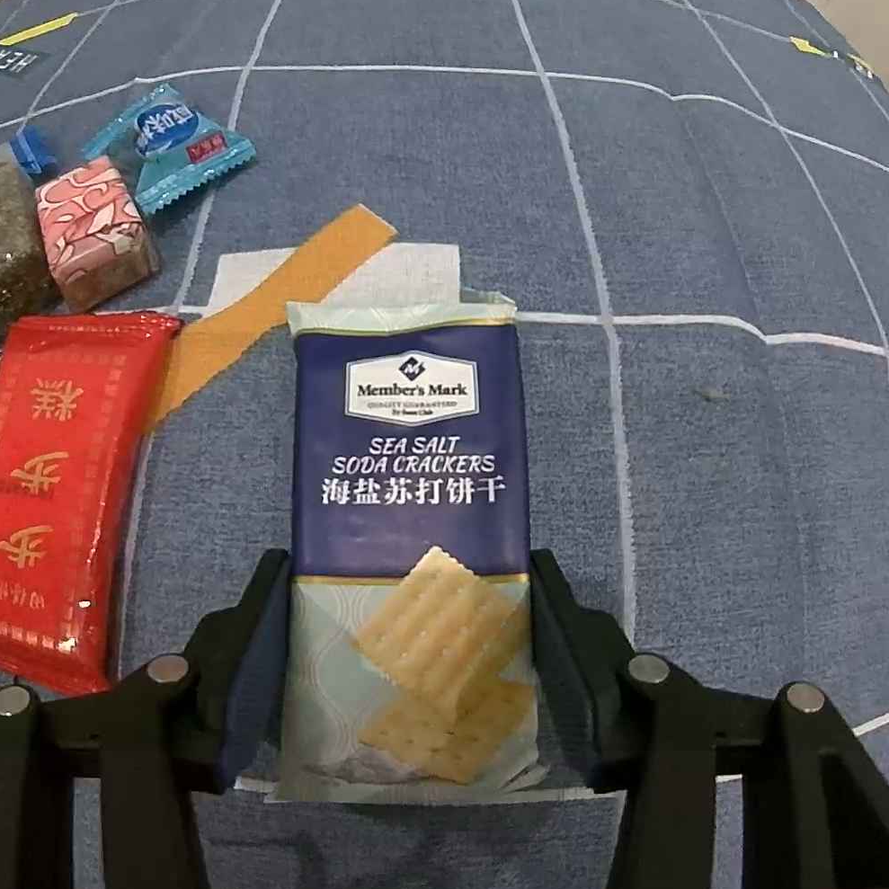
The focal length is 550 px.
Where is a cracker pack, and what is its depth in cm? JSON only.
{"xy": [412, 676], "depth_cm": 10.3}
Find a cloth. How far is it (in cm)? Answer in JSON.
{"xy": [711, 238], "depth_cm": 16.3}
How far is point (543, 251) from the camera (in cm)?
16.0
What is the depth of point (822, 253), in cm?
16.4
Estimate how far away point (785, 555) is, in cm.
12.3
